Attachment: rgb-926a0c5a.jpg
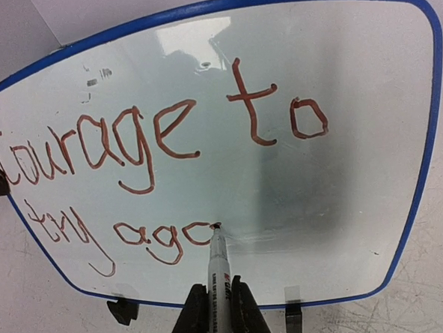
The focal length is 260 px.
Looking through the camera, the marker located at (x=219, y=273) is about 10 centimeters away.
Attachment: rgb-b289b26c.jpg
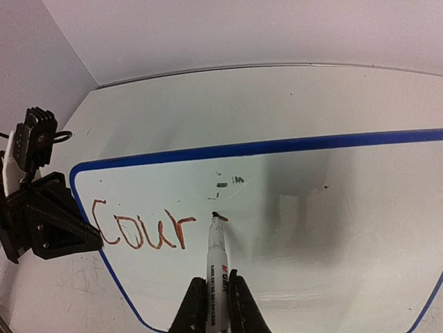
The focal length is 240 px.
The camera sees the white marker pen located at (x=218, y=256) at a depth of 10 centimeters.
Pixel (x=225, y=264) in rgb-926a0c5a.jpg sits 11 centimeters from the camera.
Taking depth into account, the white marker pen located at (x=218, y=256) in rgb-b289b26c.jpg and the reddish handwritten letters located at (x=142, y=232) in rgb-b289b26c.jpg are 9 centimeters apart.
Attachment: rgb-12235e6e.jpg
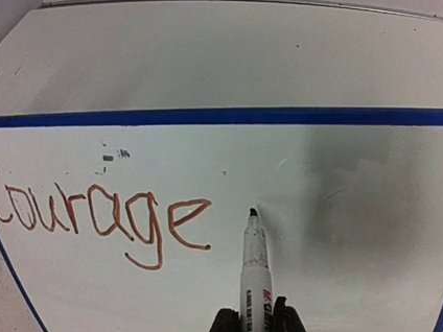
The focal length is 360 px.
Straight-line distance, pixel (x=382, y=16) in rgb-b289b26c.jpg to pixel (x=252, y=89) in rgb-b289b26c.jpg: 33 centimeters.
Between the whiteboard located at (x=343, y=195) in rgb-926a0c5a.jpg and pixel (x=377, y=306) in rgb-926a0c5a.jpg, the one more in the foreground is the whiteboard located at (x=343, y=195) in rgb-926a0c5a.jpg.
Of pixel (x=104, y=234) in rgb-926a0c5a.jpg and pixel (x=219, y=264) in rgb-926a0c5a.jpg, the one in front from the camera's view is pixel (x=219, y=264) in rgb-926a0c5a.jpg.
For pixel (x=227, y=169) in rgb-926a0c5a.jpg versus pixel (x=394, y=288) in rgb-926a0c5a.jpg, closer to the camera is pixel (x=227, y=169) in rgb-926a0c5a.jpg.
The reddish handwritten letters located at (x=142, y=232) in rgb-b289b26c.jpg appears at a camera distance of 17 centimeters.
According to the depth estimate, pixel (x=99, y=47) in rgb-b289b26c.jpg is 62 centimeters from the camera.
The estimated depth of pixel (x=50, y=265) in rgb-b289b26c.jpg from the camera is 36 centimeters.
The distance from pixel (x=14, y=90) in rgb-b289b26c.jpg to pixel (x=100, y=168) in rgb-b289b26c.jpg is 61 centimeters.
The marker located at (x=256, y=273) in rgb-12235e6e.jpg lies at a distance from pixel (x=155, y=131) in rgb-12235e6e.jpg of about 7 centimeters.
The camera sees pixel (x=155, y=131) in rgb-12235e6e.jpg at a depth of 15 centimeters.
